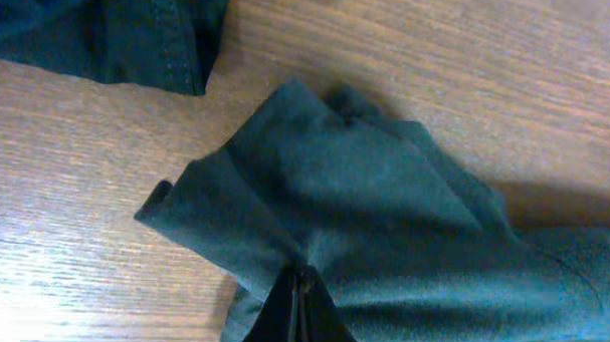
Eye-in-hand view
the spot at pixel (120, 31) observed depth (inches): 4.7
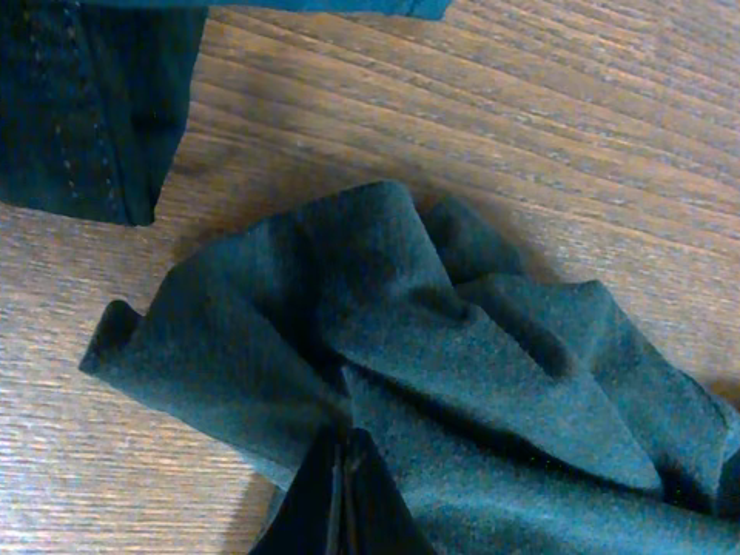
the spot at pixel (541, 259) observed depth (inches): 5.8
